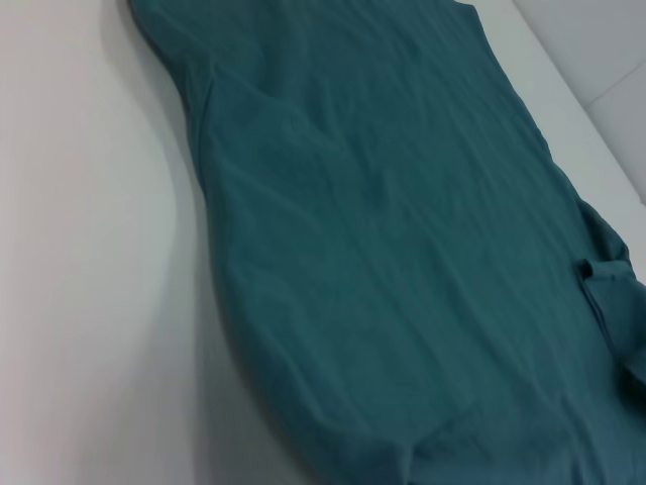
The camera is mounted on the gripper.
- Checking: how far is the spot at (121, 183) from my camera right now? [cm]
- 25.2cm.
- How far is the blue shirt near (404, 232) from where the picture was taken? [cm]
- 37.8cm.
- The spot at (462, 460) is how far from the camera? [cm]
- 29.4cm.
- Tell me if the spot at (243, 181) is farther away than the spot at (430, 149).
- No.
- So is the spot at (15, 241) further from the camera than 42cm, would you say?
- No.
- What's the depth to the spot at (641, 444)? [cm]
- 42.7cm.
- What is the distance between the spot at (430, 149) and the blue shirt near (404, 232), measured point to point? [cm]
- 12.4cm.
